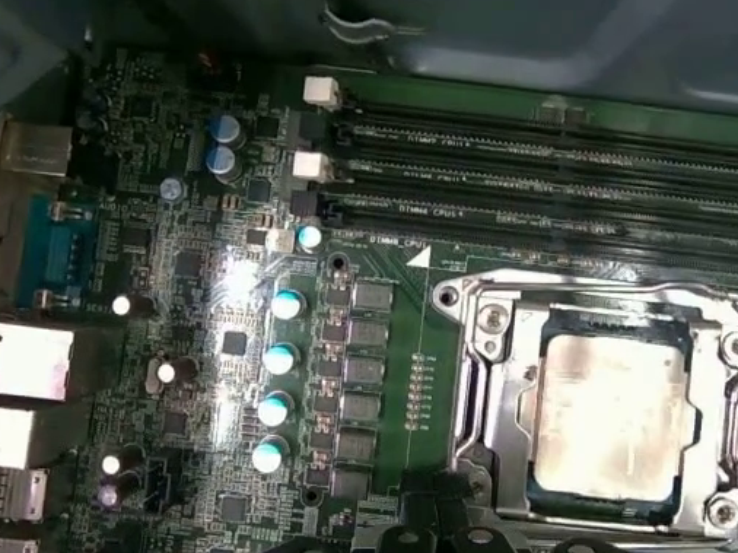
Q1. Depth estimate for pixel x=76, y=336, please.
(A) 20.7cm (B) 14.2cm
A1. B

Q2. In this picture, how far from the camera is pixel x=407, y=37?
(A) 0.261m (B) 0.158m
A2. B

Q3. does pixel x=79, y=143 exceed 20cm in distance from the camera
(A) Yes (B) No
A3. B

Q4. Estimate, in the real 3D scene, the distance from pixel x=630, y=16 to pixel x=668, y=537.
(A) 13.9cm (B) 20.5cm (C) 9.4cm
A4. A

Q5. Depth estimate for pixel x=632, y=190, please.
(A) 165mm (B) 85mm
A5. A

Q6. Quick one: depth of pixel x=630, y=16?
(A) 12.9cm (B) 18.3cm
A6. A

